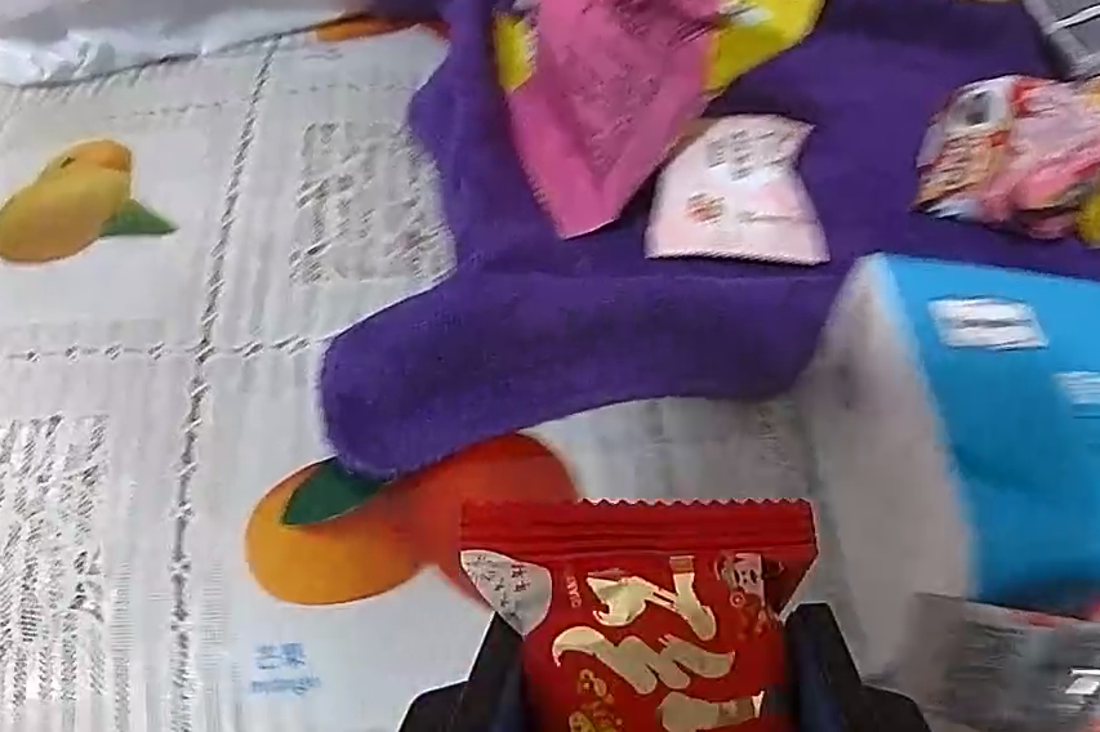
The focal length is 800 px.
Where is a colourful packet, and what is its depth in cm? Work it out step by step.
Location: (729, 193)
Edge pixels: (658, 184), (805, 191)
Apparent size = √((805 - 658)² + (191 - 184)²) = 147 px
True size ≈ 4.7 cm
Distance = focal length · true size / apparent size = 800 · 4.7 / 147 = 25.6 cm
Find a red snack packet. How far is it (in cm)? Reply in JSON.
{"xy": [650, 612], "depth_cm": 10.3}
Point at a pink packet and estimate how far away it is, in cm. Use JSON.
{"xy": [622, 25], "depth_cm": 21.4}
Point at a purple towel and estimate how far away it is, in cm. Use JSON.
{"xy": [543, 327], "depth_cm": 18.4}
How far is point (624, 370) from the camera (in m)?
0.203
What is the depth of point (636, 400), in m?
0.213
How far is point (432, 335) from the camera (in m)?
0.179
